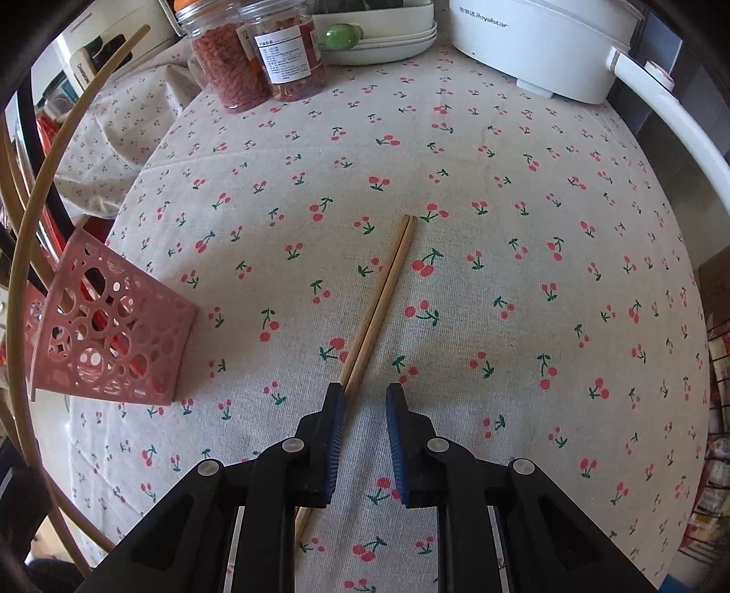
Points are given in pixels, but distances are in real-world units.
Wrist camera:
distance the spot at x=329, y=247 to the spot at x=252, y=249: 5.0 centimeters
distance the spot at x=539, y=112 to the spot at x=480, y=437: 28.6 centimeters
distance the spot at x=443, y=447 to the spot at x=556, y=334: 10.0 centimeters
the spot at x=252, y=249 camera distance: 16.0 centimeters
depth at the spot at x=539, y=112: 17.6 centimeters
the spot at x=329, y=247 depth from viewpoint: 15.5 centimeters
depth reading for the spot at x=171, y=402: 13.7 centimeters
